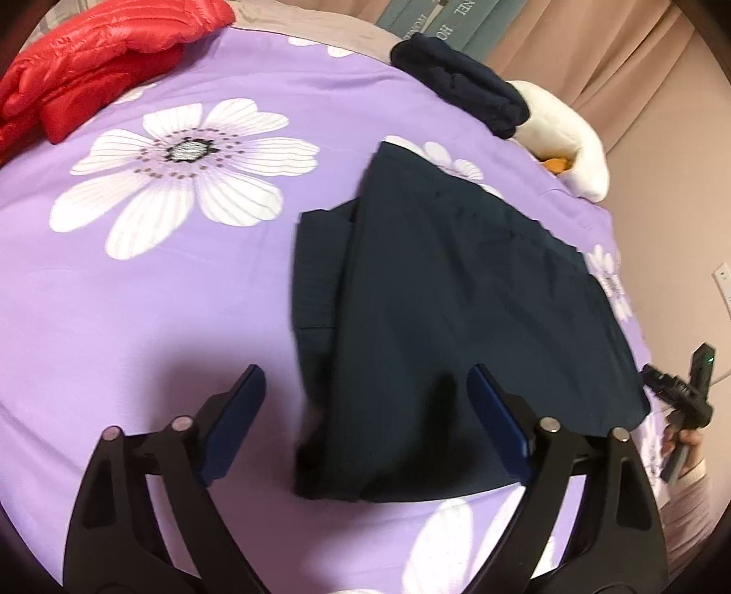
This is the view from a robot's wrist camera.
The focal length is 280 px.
* **the folded dark garment at <462, 96> vs the dark navy garment at <457, 293> nearer:** the dark navy garment
* **farther object (point <524, 104> | the white plush toy at <567, 142>):** the white plush toy at <567, 142>
* **distance camera to point <404, 197>:** 22.5 cm
* **true distance the dark navy garment at <457, 293> to the purple flowered bedspread at <160, 297>:** 18.8 cm
* **the purple flowered bedspread at <160, 297> compared to point <144, 403>, nearer:** point <144, 403>
* **deeper object, point <500, 305> vs point <353, 373>:** point <500, 305>
* **deeper of point <494, 90> and point <495, 260>:** point <494, 90>
* **line length the white plush toy at <567, 142> to point <495, 260>:** 63.0 cm
